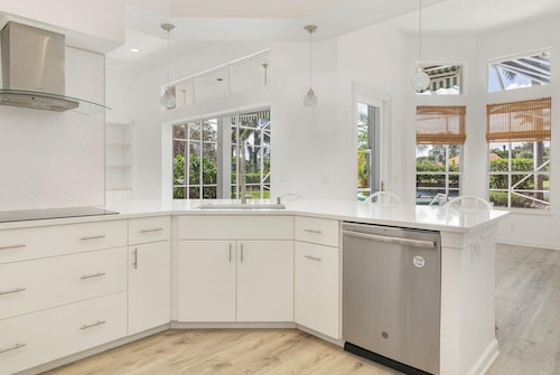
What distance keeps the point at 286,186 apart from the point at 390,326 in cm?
278

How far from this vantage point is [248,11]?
9.17 ft

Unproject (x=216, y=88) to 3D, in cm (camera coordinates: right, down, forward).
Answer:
(-99, -156, 563)

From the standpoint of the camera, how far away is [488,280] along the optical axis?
7.23 feet

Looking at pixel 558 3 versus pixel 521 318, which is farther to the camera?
pixel 558 3

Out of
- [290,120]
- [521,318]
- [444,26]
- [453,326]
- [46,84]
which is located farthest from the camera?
[444,26]

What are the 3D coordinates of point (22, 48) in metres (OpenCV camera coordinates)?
(-1.53, -0.83, 2.14)

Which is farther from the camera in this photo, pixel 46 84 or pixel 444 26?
pixel 444 26

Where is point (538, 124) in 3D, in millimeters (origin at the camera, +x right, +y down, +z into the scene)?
(4106, -1002, 5634)

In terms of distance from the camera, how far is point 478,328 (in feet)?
6.85

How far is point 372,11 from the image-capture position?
273 centimetres

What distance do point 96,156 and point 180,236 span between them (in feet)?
3.03

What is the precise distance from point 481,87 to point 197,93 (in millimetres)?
4863

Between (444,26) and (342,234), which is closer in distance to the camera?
(342,234)

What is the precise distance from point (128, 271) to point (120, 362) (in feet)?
1.76

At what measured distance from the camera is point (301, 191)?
4589 mm

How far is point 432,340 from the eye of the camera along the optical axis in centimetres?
193

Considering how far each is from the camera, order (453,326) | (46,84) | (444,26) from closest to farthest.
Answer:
(453,326) < (46,84) < (444,26)

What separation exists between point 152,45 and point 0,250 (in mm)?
4575

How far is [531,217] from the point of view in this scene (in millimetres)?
5775

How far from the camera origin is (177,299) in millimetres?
2648

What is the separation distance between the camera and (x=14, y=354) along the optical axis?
1.99m

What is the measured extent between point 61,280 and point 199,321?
97 centimetres
